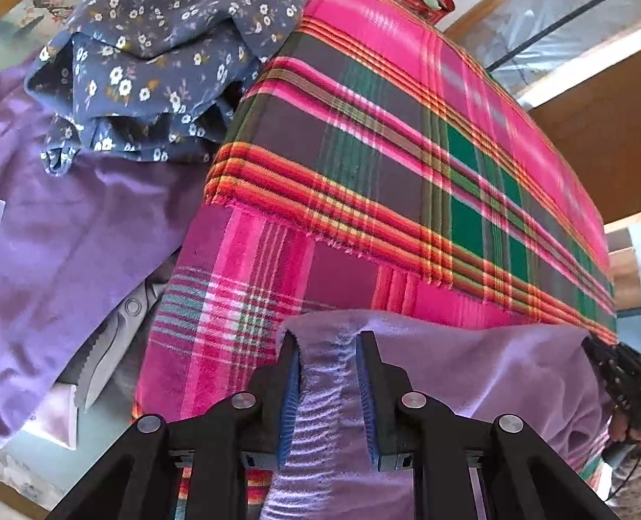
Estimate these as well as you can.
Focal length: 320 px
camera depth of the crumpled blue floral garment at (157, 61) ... 12.0 cm
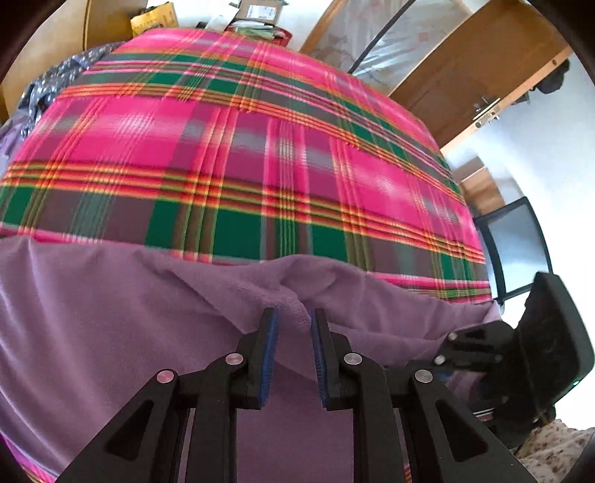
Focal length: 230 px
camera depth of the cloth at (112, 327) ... 9.1 cm
